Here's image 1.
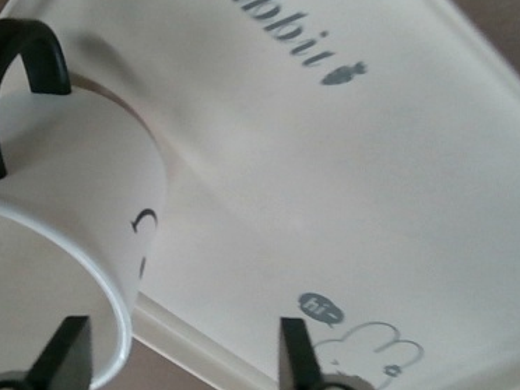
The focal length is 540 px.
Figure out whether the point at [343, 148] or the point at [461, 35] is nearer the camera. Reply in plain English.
Weighing the point at [461, 35] against the point at [343, 148] for camera distance, the nearer is the point at [461, 35].

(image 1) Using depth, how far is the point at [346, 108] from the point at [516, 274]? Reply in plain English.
Straight-line distance, the point at [346, 108] to the point at [516, 274]: 0.119 meters.

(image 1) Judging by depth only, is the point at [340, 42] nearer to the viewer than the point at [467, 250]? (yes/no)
yes

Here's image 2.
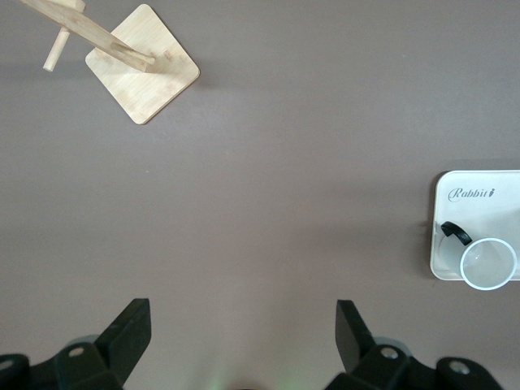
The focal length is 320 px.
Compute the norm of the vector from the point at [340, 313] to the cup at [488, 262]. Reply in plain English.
Going straight from the point at [340, 313] to the cup at [488, 262] covers 0.597 meters.

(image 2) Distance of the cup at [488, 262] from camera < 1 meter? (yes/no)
yes

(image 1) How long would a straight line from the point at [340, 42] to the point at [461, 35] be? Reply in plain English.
The actual distance between the point at [340, 42] and the point at [461, 35] is close to 0.042 meters.

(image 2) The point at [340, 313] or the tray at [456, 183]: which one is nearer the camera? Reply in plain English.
When the point at [340, 313] and the tray at [456, 183] are compared by distance to the camera, the closer is the point at [340, 313].

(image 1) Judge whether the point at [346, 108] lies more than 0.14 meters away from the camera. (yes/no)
yes

